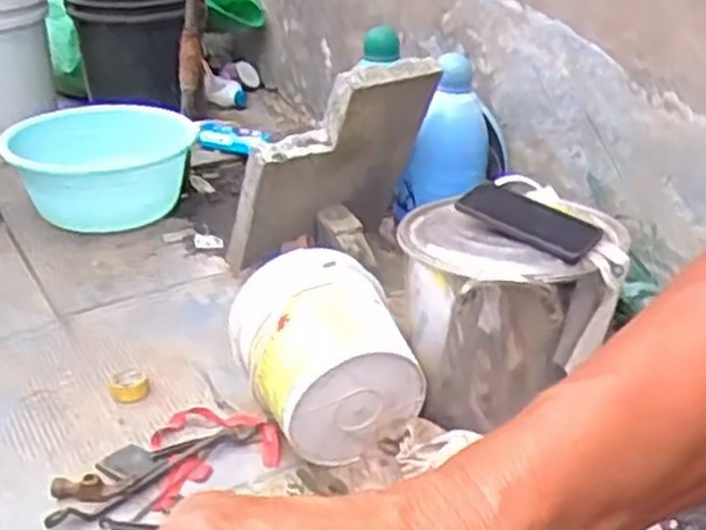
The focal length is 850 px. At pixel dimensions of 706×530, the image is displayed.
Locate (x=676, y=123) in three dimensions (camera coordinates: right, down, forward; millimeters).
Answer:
(448, -196, 1156)

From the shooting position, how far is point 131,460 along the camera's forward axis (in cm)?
101.4

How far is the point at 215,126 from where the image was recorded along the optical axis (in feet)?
5.881

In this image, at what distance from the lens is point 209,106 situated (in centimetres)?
200.6

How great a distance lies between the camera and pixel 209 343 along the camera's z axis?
4.235 ft

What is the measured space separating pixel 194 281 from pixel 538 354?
0.571 m

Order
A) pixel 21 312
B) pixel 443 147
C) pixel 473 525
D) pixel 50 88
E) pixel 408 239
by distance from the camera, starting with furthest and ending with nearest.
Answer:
pixel 50 88, pixel 443 147, pixel 21 312, pixel 408 239, pixel 473 525

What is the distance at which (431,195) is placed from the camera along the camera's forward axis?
1482mm

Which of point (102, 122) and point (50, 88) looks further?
point (50, 88)

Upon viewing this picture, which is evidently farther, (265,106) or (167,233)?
(265,106)

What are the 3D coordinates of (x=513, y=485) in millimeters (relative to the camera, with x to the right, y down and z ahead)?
(44, 61, 233)

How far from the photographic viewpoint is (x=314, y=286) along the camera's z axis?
1.017 meters

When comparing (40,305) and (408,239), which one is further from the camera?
(40,305)

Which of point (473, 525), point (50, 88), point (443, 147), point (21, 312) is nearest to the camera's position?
point (473, 525)

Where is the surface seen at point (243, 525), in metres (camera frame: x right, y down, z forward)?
(-0.027, 0.065, 0.213)

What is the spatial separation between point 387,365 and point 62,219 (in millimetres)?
733

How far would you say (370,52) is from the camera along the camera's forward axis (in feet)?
5.094

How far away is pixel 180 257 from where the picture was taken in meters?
1.454

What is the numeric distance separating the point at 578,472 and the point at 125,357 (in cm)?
103.9

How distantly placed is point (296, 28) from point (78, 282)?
2.908 ft

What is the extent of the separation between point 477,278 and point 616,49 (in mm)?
514

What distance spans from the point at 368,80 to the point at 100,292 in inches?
20.76

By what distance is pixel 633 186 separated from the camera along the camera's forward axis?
1.258 metres
